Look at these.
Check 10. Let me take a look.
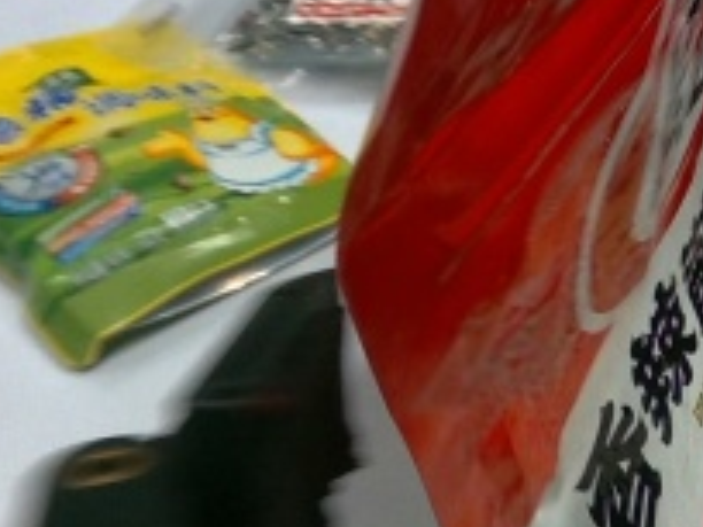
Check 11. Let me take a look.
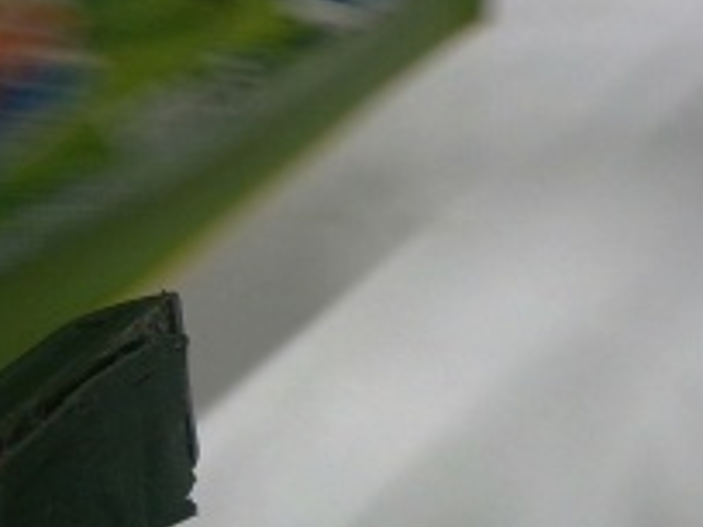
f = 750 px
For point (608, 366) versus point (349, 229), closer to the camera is point (608, 366).
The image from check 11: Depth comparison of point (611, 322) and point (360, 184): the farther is point (360, 184).
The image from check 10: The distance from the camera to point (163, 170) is 29.6 centimeters.
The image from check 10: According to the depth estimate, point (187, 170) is 29.7 centimeters from the camera.
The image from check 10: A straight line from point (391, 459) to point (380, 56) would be 21.2 centimeters long.
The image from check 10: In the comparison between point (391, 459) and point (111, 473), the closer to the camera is point (111, 473).
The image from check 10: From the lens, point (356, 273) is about 7.7 centimeters away.
